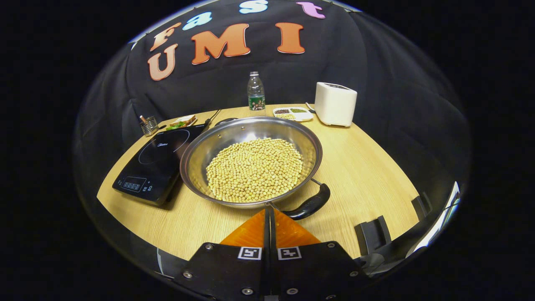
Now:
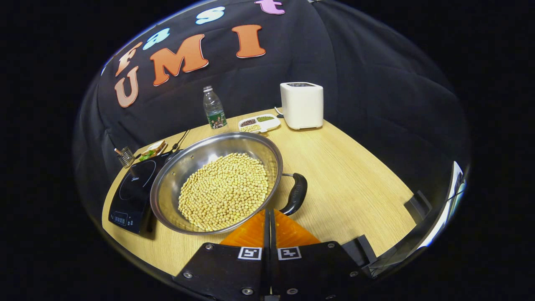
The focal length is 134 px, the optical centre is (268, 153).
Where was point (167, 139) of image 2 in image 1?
[197, 115]
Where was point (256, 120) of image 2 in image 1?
[289, 110]
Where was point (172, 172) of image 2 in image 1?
[209, 141]
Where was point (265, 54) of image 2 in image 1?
[304, 53]
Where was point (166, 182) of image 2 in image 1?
[201, 149]
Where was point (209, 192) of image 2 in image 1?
[241, 165]
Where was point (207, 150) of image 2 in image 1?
[248, 128]
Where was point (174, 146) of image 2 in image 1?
[207, 120]
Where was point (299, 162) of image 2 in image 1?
[329, 151]
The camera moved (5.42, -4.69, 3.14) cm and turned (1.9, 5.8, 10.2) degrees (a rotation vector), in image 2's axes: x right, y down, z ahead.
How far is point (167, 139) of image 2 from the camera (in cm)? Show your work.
Match in image 1: (197, 115)
Lens distortion: too large to triangulate
Depth by eye ≈ 63.7 cm
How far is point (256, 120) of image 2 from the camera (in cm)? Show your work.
Match in image 1: (289, 110)
Lens distortion: too large to triangulate
Depth by eye ≈ 56.9 cm
